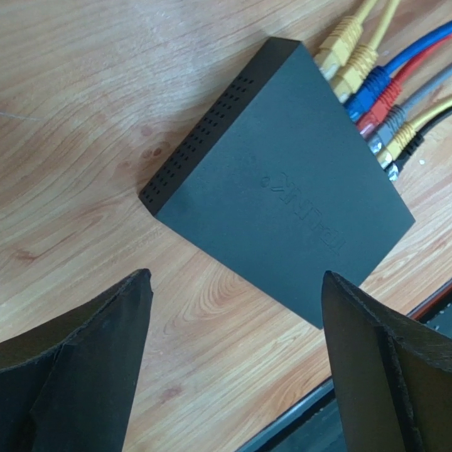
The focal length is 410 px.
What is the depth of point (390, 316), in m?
0.099
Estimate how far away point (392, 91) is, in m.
0.222
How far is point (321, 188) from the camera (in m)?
0.220
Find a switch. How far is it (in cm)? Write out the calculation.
Pixel: (283, 179)
Edge pixels: (227, 267), (350, 119)
Size in pixels = √((350 - 227)² + (267 - 119)²) = 192 px
True size ≈ 9.8 cm
Distance from the camera = focal length · true size / size in pixels = 410 · 9.8 / 192 = 20.9 cm
